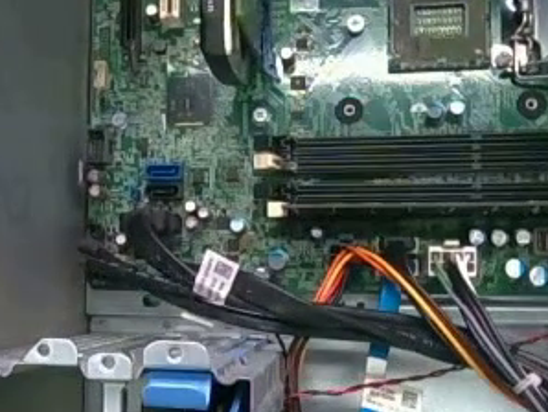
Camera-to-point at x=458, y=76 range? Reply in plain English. The distance between the lens and the point at x=458, y=76 is 12.8 in.
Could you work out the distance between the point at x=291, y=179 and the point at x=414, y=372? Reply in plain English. Between the point at x=291, y=179 and the point at x=414, y=372, the distance is 3.8 in.
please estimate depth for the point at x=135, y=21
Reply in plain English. The z-distance from the camera to the point at x=135, y=21 is 13.2 in.
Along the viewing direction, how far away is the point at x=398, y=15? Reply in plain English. The image puts the point at x=398, y=15 at a depth of 13.0 in.
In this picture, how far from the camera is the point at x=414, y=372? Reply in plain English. The point at x=414, y=372 has a depth from the camera of 12.0 in.
